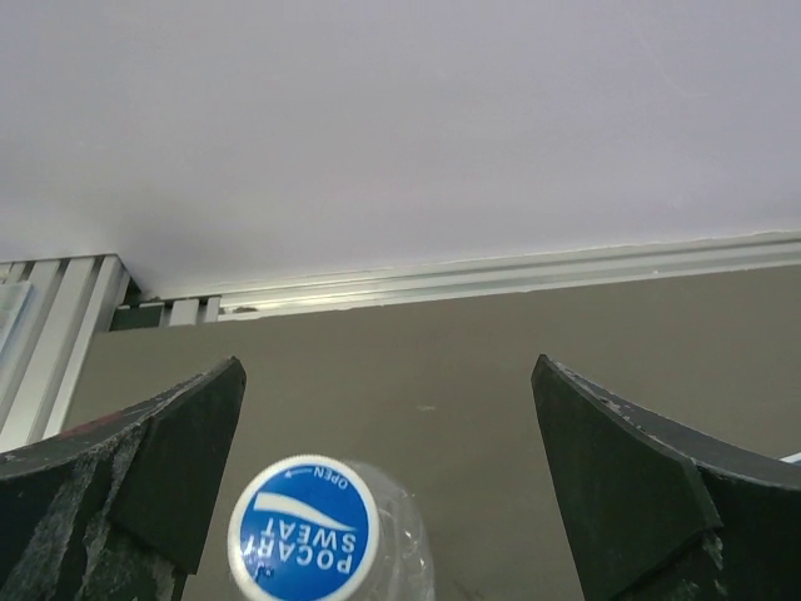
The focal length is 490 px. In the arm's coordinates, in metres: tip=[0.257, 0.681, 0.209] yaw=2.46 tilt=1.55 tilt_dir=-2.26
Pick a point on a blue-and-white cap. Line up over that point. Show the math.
Blue-and-white cap: at (303, 530)
Spot straight below the gripper: (390, 531)
Error right in the image ≈ -0.016 m
Error up in the image ≈ -0.054 m
Image right, in the arm's axes = (cos(yaw), sin(yaw)) = (cos(2.46), sin(2.46)) = (-0.777, 0.630)
Image up, in the arm's axes = (-sin(yaw), cos(yaw)) = (-0.630, -0.777)
Move = error right × image right + error up × image up = -0.016 × (-0.777, 0.630) + (-0.054) × (-0.630, -0.777) = (0.046, 0.032) m
New position = tip + move = (0.257, 0.681) + (0.046, 0.032) = (0.303, 0.713) m
Length of the move = √(0.046² + 0.032²) = 0.056 m
Lined up before moving (within 0.02 m)? 0.056 ≥ 0.02, so no
